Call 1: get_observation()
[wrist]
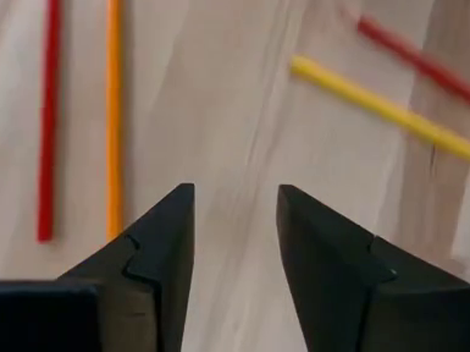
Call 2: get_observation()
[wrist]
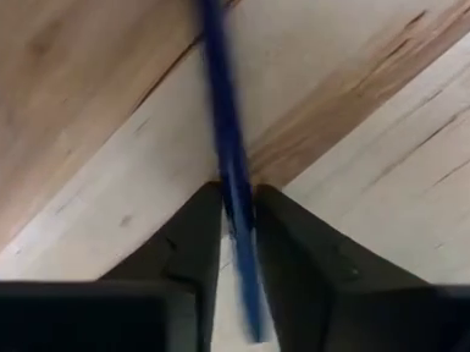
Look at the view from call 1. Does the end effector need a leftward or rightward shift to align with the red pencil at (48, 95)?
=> Left
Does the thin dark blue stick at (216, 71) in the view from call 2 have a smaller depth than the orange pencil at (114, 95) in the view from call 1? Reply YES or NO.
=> YES
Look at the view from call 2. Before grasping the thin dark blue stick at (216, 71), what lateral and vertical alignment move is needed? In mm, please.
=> Left 8 mm, up 38 mm
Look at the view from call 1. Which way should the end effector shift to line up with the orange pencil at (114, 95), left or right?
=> Left
